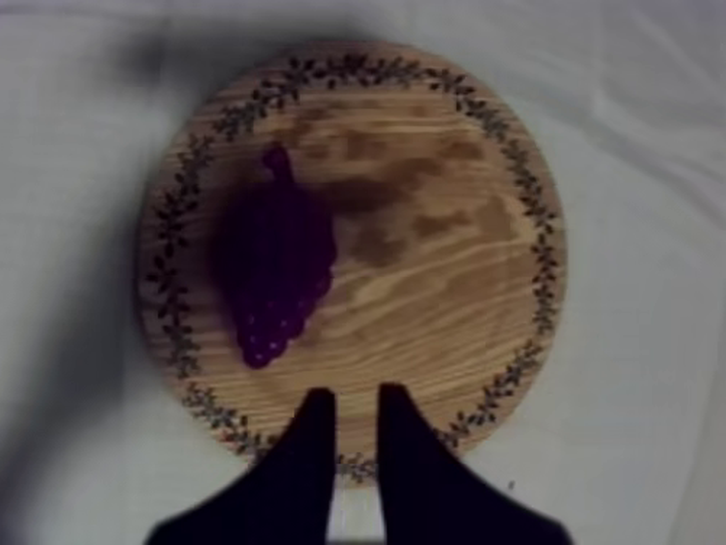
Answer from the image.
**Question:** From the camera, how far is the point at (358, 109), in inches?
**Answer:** 14.0 in

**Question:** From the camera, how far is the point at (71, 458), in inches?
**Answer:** 12.6 in

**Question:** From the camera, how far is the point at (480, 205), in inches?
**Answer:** 15.3 in

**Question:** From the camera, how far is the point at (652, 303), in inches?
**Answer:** 17.7 in

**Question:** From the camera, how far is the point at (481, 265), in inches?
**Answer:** 15.5 in

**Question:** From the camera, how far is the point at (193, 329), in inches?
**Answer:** 13.1 in

